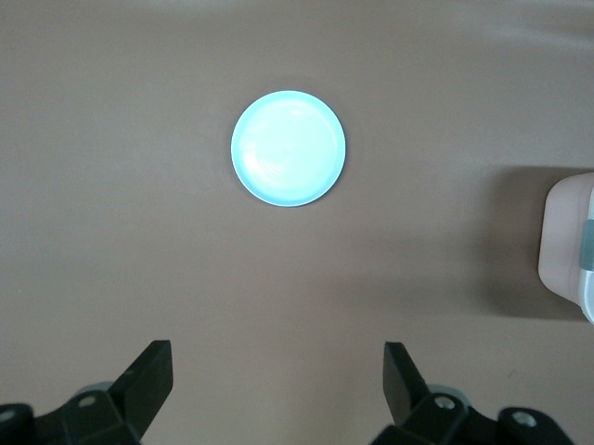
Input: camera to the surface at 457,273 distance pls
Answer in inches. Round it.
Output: 24
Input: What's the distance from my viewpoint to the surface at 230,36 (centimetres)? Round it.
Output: 58
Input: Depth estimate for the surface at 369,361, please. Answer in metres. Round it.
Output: 0.63
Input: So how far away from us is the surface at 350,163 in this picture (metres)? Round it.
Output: 0.60
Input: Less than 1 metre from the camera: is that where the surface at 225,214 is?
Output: yes
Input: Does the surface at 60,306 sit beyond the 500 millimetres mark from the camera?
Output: yes
